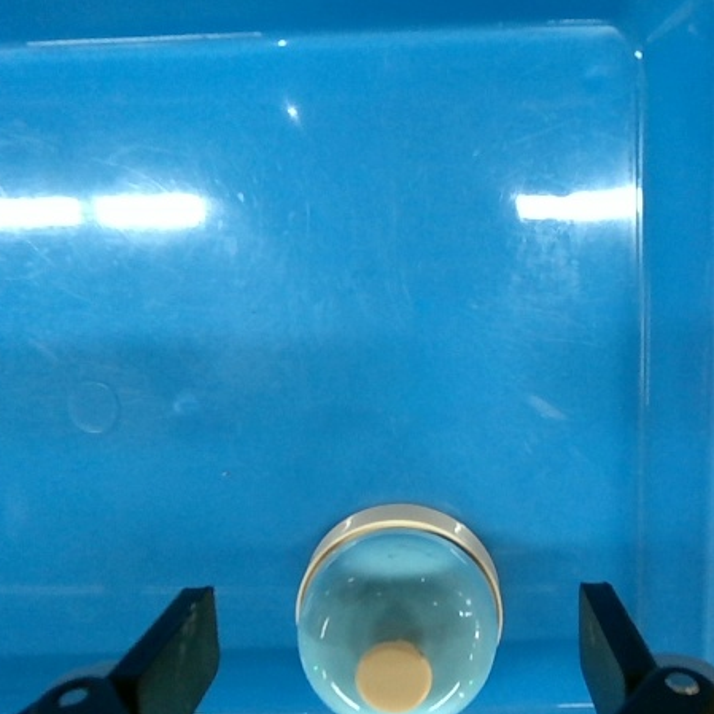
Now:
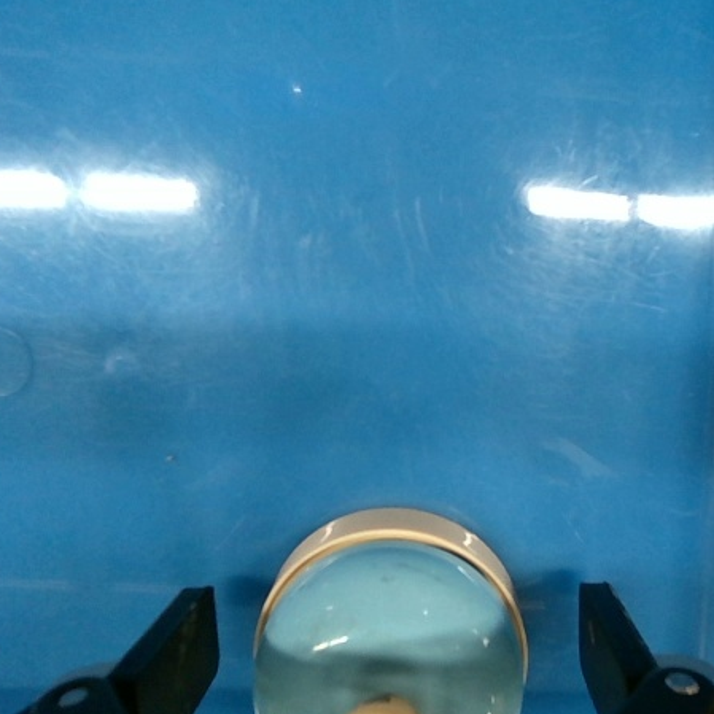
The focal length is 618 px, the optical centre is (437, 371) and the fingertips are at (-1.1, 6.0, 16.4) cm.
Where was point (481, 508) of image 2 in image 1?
[465, 499]
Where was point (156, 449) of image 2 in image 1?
[214, 467]
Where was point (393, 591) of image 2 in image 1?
[397, 564]
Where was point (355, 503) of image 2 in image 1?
[368, 501]
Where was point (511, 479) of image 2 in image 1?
[487, 476]
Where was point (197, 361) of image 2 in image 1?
[242, 398]
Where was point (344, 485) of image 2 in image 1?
[359, 487]
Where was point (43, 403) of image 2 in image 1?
[127, 435]
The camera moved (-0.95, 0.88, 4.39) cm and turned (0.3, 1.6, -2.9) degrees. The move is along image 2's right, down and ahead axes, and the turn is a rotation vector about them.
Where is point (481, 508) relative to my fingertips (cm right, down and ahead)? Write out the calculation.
Match in image 1: (465, 499)
Lens distortion: small
With the camera's turn undone = (465, 499) rotated by (-0.3, -1.6, 2.9) degrees = (441, 503)
Shift in x = 441 − 481 = -40 px
Pixels from centre = 441 − 437 = 4 px
Depth = (focal length × move right − pixels from centre × move ahead) / shift = (618 × (-0.95) − 4 × 4.39) / (-40) = (-587.1 − 17.56) / (-40) = -604.66 / (-40) = 15.1 cm
Right of the camera = (x − centre x) × depth / focal length = (481 − 437) × 15.1 / 618 = 1.1 cm
Down from the camera = (y − centre y) × depth / focal length = (508 − 371) × 15.1 / 618 = 3.3 cm
Offset = (right, down, depth) − fingertips = (1.1, 3.3, 15.1) − (-1.1, 6.0, 16.4) = (2.2, -2.7, -1.3) cm
Between the fingers? no
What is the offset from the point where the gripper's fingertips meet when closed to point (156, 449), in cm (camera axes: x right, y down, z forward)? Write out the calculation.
Match in image 1: (214, 467)
Lens distortion: small
With the camera's turn undone = (214, 467) rotated by (-0.3, -1.6, 2.9) degrees = (189, 459)
Shift in x = 189 − 156 = 33 px
Pixels from centre = 189 − 437 = -248 px
Depth = (focal length × move right − pixels from centre × move ahead) / shift = (618 × (-0.95) − (-248) × 4.39) / 33 = (-587.1 − (-1088.72)) / 33 = 501.62 / 33 = 15.2 cm
Right of the camera = (x − centre x) × depth / focal length = (156 − 437) × 15.2 / 618 = -6.9 cm
Down from the camera = (y − centre y) × depth / focal length = (449 − 371) × 15.2 / 618 = 1.9 cm
Offset = (right, down, depth) − fingertips = (-6.9, 1.9, 15.2) − (-1.1, 6.0, 16.4) = (-5.8, -4.1, -1.2) cm
Between the fingers? no
